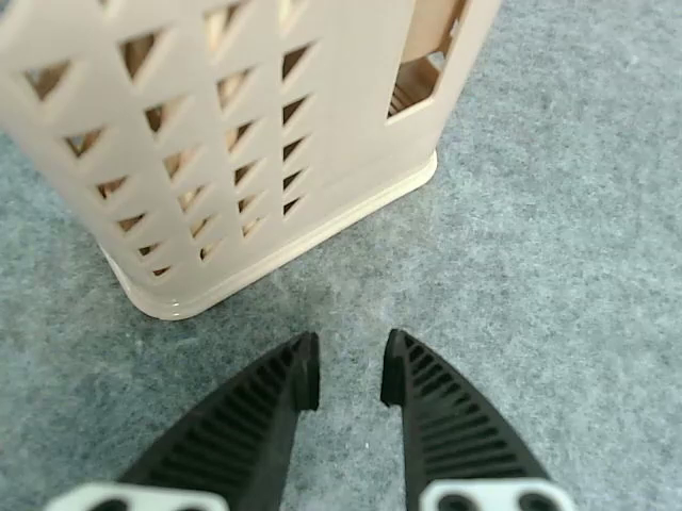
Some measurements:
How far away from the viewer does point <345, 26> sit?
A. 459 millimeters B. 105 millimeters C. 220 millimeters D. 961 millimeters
B
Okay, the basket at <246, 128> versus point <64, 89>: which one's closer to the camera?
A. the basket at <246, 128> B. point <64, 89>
B
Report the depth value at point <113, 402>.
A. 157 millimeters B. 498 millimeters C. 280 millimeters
A
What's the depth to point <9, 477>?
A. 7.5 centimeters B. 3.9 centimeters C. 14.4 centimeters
C
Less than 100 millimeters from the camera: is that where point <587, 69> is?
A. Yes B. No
B
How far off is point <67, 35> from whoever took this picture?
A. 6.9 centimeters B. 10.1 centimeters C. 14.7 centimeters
A
